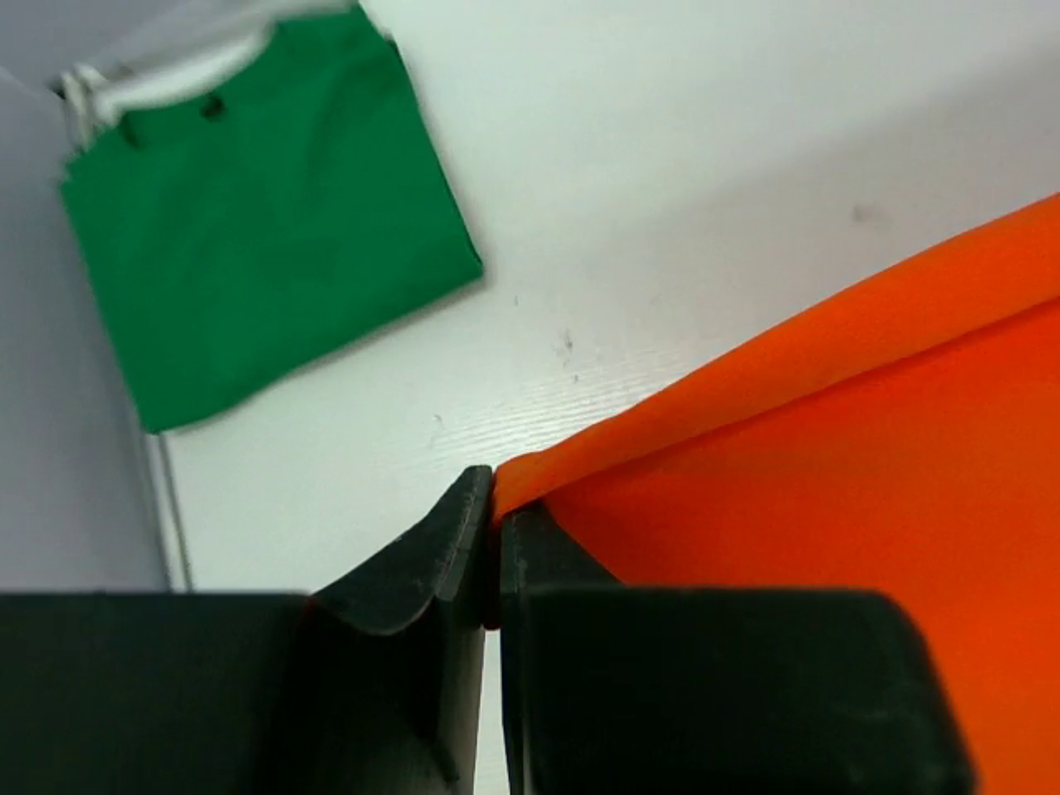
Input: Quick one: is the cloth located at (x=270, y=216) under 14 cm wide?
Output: nope
